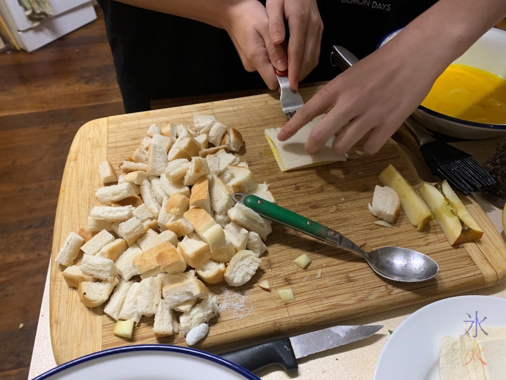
**Would the black knife handle at (x=265, y=356) go between two walls 40 millimeters apart? (Y/N)**
Y

**Quick one: depth of the green-handled spoon at (x=376, y=258)? In millimetres, please. A rough figure will do. Just the number.**
472

**who is bigger, the diced apple piece at (x=407, y=197) or the green-handled spoon at (x=376, y=258)?**
green-handled spoon

**Which one's nearer, the diced apple piece at (x=407, y=197) or the black knife handle at (x=265, y=356)?**
black knife handle

